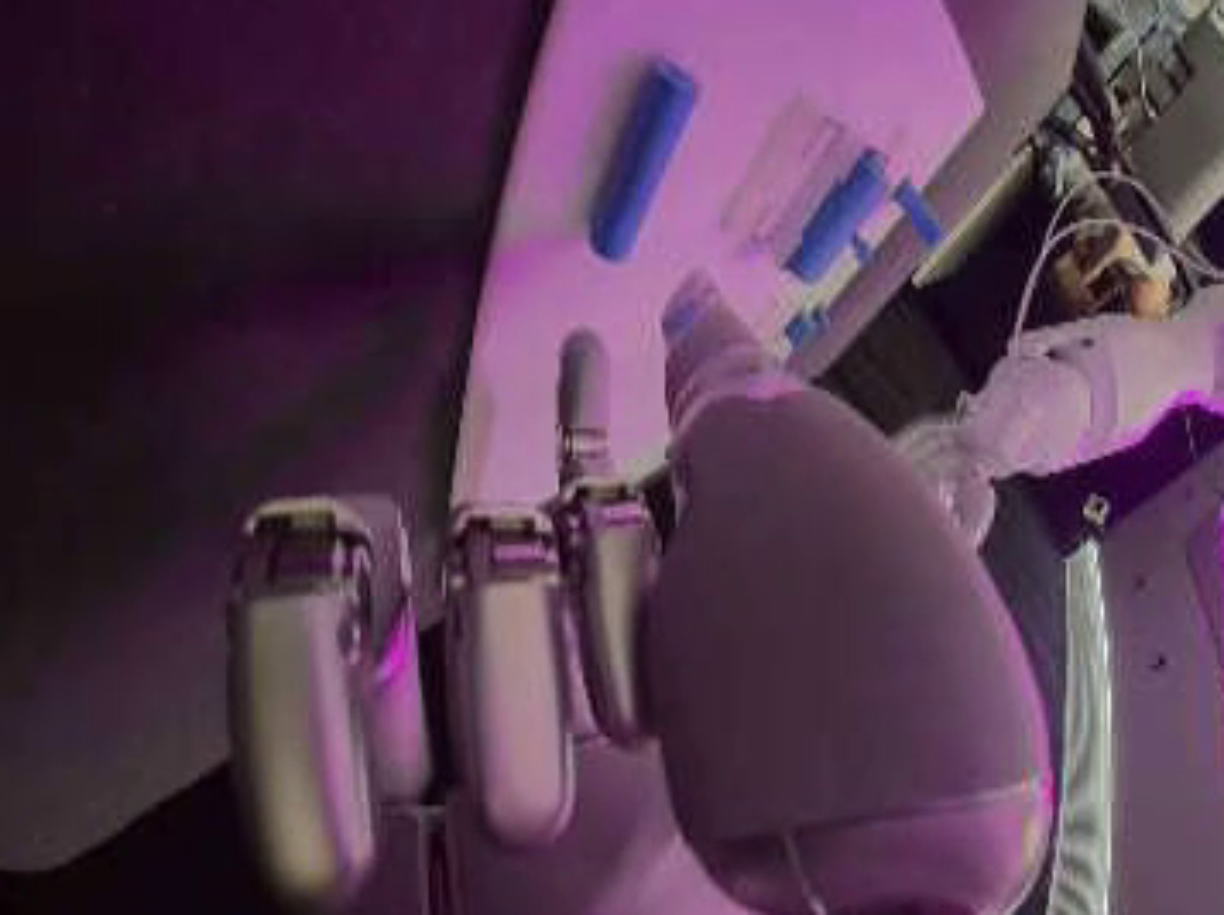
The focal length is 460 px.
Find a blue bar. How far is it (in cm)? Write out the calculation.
Position in the image: (649, 155)
Edge pixels: (600, 256), (678, 66)
Apparent size = √((678 − 600)² + (256 − 66)²) = 205 px
True size ≈ 4.9 cm
Distance = focal length × true size / apparent size = 460 × 4.9 / 205 = 11.0 cm
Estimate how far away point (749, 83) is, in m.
0.134
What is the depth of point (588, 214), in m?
0.135
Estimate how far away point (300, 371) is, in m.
0.103
